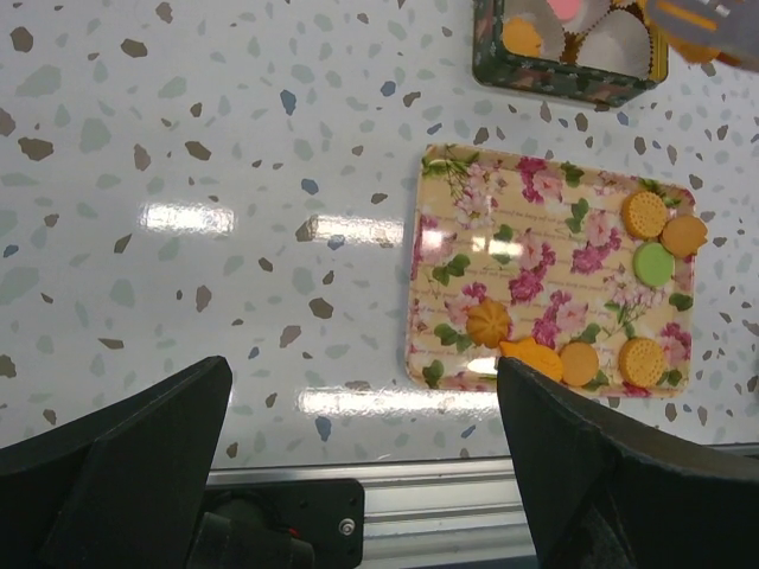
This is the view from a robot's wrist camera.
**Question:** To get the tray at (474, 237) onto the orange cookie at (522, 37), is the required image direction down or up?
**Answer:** Up.

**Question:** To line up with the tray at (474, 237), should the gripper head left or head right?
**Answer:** Right.

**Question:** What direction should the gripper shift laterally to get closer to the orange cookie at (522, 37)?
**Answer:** Right.

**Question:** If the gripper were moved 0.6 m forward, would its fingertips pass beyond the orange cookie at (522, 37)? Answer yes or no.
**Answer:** Yes.

